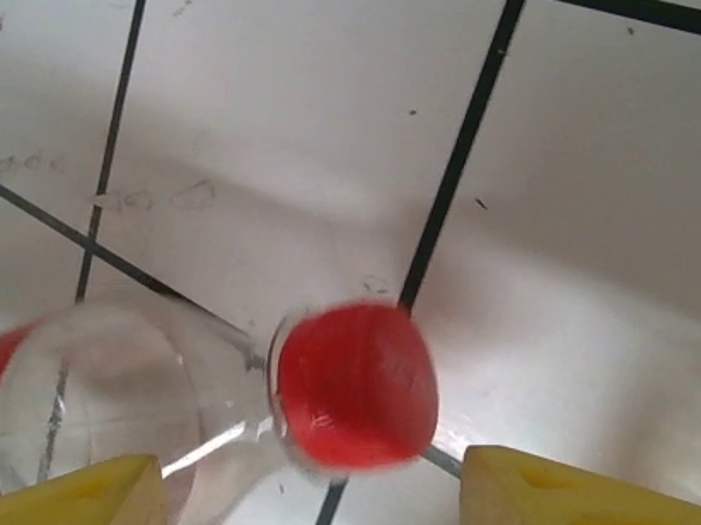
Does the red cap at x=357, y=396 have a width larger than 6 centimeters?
no

